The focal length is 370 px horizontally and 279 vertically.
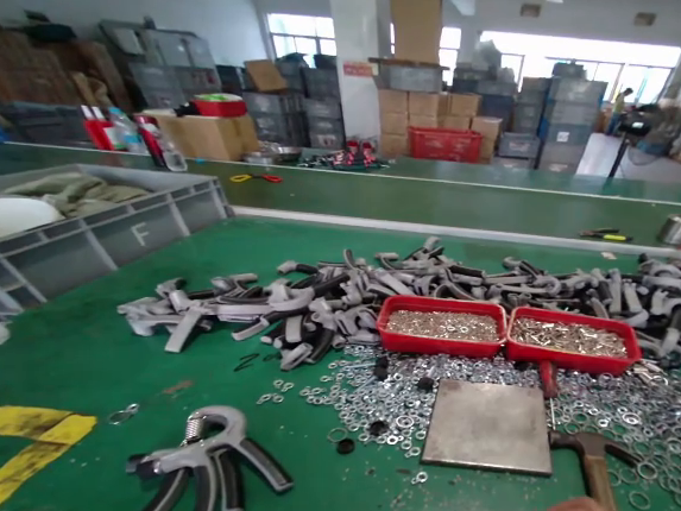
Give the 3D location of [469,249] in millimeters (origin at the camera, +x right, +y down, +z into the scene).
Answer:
(347, -30, 977)

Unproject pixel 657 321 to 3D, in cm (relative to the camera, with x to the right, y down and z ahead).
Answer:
(58.1, 15.2, 53.6)

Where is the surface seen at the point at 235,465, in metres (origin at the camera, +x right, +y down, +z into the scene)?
(-0.112, 0.302, 0.412)

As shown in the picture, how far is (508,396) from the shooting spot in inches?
17.05

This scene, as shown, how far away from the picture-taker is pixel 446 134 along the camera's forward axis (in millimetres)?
3652

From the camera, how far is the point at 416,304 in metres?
0.625

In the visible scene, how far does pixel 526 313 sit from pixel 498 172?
3911mm

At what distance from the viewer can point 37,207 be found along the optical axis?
3.313 ft

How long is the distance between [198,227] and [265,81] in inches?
166.10

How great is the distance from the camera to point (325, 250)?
979 mm

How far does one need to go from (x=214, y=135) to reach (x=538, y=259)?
1543 mm

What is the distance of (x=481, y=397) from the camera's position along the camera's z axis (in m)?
0.441

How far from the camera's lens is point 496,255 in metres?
0.932

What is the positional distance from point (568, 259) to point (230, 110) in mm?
1604

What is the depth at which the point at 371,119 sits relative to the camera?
4285 millimetres

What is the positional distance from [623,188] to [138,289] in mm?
2650

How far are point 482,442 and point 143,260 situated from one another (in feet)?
2.903

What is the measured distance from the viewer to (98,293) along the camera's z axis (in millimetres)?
854
